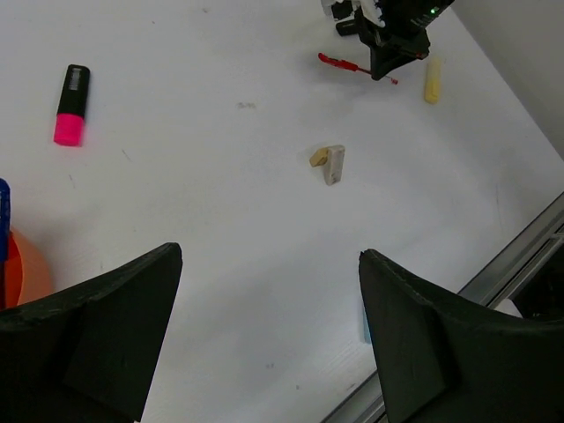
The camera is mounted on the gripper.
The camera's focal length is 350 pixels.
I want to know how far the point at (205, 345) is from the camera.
about 0.372 metres

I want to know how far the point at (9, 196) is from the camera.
about 0.253 metres

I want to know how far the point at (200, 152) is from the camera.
about 0.439 metres

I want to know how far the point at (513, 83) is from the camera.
about 0.730 metres

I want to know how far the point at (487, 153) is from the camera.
about 0.619 metres

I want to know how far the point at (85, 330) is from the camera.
about 0.079 metres

